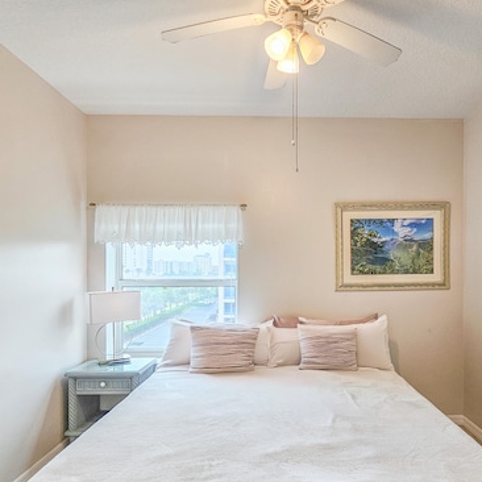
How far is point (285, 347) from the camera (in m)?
3.018
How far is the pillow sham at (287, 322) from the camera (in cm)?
325.0
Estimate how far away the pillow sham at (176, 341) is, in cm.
300.6
